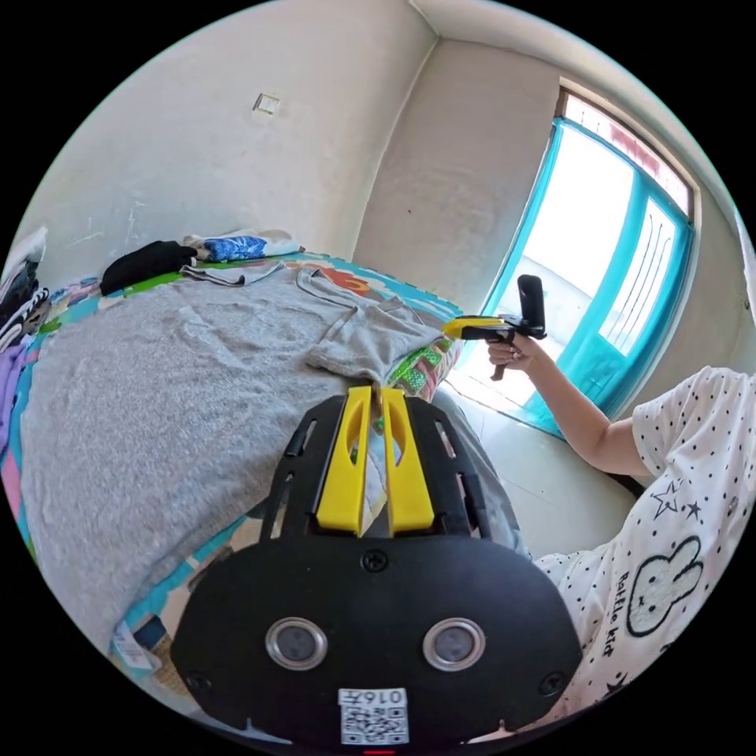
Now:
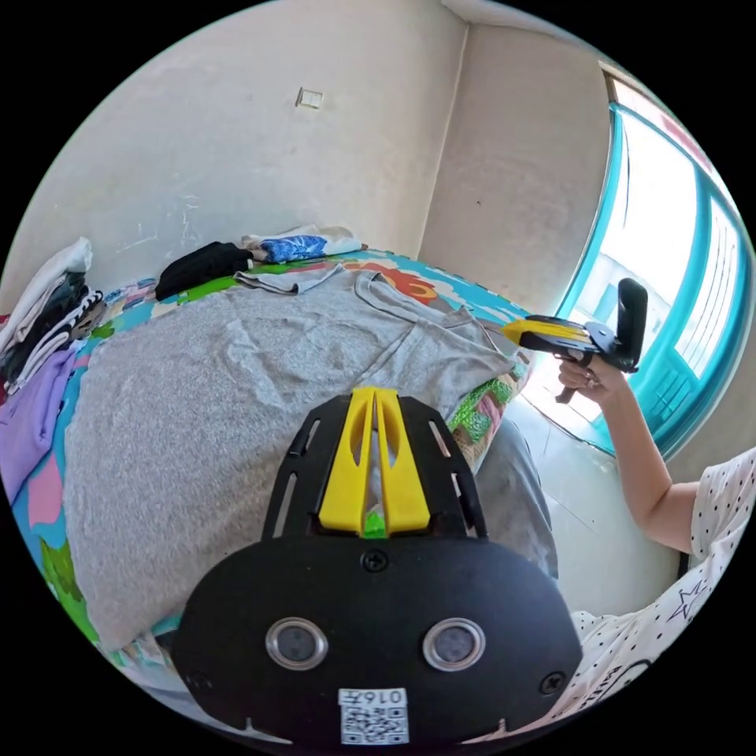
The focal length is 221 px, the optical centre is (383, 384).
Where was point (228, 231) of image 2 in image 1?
[171, 231]
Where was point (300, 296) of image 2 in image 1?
[246, 287]
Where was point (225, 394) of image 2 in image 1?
[186, 361]
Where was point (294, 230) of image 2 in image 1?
[235, 231]
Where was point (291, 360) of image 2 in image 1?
[246, 333]
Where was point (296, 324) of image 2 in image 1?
[246, 308]
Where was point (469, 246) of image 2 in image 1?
[400, 251]
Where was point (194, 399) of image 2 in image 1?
[153, 369]
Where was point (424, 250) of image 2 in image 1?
[357, 253]
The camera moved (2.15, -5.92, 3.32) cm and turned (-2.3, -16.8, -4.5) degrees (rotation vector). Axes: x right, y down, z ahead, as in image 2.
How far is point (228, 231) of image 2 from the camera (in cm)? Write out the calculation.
In image 1: (171, 231)
Lens distortion: too large to triangulate
Estimated depth ≈ 64.4 cm
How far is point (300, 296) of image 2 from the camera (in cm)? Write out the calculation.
In image 1: (246, 287)
Lens distortion: too large to triangulate
Estimated depth ≈ 40.9 cm
